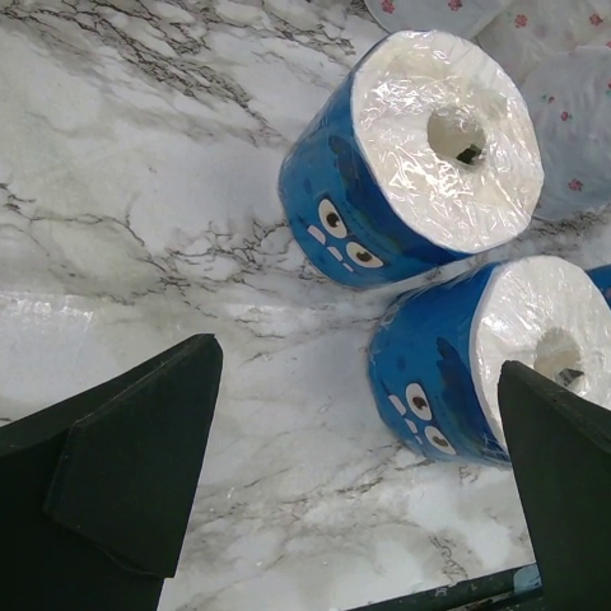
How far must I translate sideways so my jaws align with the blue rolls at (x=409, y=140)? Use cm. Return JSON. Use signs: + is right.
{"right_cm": 2.2}

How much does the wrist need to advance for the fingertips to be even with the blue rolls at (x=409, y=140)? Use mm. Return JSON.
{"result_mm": 116}

